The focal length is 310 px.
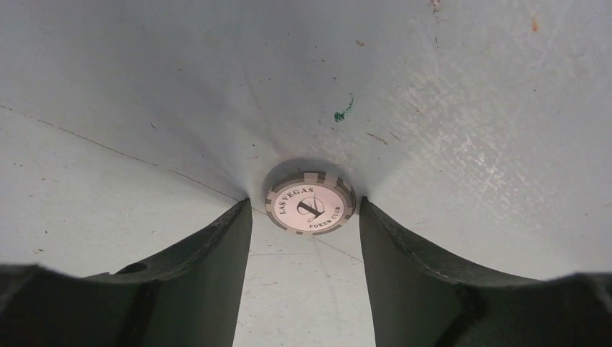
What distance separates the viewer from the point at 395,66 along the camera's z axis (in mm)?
103

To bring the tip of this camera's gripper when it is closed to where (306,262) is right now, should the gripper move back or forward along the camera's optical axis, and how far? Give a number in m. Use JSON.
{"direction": "forward", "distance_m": 0.034}

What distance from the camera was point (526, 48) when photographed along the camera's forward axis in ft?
0.32

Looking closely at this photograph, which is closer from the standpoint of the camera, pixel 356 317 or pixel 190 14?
pixel 190 14

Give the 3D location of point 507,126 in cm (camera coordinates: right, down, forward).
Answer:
(7.6, -1.8, 11.7)

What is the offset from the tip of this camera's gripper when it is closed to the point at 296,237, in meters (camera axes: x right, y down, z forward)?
(-0.005, 0.017, 0.018)

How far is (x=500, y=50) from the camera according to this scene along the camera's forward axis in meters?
0.10

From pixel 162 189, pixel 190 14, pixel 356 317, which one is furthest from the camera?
pixel 356 317

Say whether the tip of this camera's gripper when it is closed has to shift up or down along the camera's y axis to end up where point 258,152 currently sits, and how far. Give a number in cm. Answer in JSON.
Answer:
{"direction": "up", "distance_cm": 2.6}

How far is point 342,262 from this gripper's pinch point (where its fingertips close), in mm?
53

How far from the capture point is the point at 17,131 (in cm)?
12.5

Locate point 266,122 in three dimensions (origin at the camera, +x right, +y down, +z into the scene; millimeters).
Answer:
(-16, -20, 119)

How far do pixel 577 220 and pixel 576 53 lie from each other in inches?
3.74

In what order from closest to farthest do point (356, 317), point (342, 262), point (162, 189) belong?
point (162, 189) < point (342, 262) < point (356, 317)

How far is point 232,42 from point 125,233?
0.13 meters

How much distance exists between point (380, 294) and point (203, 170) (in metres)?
0.09

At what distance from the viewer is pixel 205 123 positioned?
0.394 ft

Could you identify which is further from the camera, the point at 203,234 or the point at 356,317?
the point at 356,317

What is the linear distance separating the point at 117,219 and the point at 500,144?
184 millimetres

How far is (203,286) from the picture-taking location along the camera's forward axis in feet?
0.26

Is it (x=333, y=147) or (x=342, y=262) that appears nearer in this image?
(x=333, y=147)

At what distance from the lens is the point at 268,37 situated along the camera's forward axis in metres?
0.10

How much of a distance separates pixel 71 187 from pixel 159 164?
50 mm

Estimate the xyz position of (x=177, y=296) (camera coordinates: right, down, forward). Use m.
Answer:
(-0.027, 0.025, 0.064)

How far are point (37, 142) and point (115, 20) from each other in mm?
72

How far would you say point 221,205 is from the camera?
15.2 centimetres

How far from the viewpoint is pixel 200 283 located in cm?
7.7
